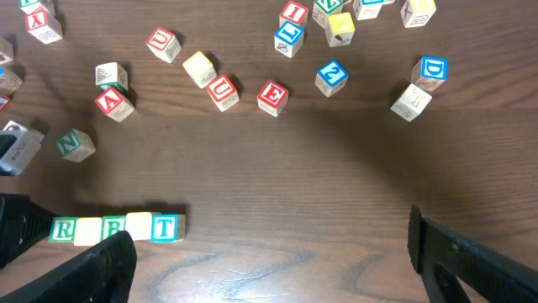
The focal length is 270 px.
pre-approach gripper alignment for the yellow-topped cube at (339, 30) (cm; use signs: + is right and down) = +9.5, -6.6
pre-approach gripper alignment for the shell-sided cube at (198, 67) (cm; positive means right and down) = -9.1, -2.1
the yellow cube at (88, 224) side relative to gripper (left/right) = left
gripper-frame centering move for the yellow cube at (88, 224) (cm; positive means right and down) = -20.7, +13.7
